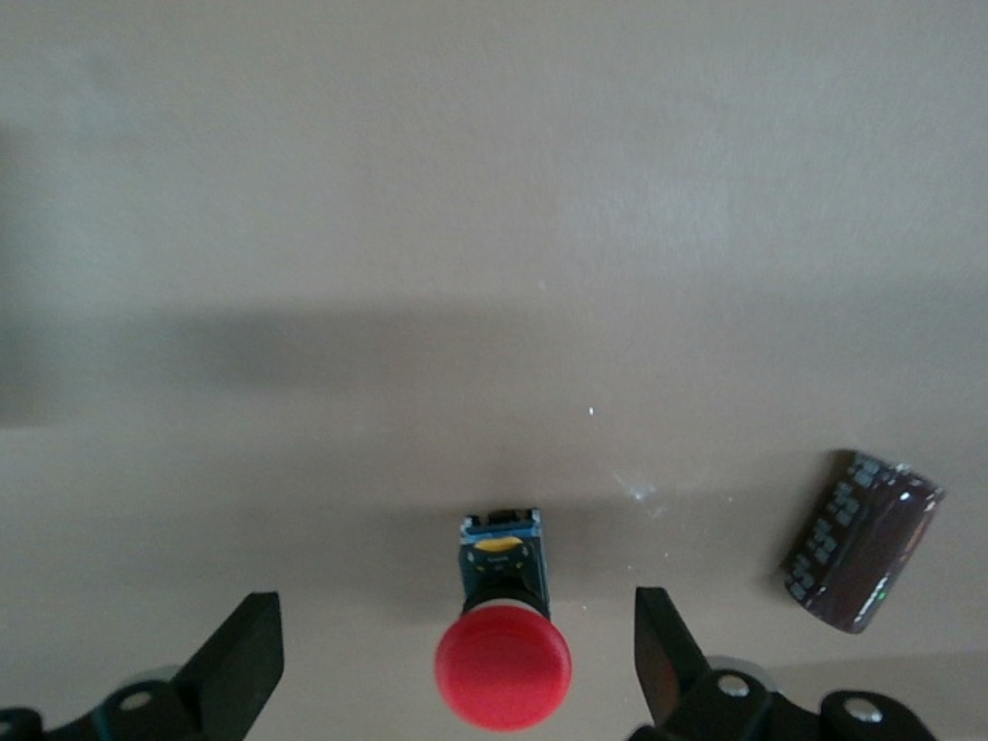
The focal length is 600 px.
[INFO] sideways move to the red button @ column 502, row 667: right: 1.1 centimetres
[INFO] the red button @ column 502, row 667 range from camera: 16.7 centimetres
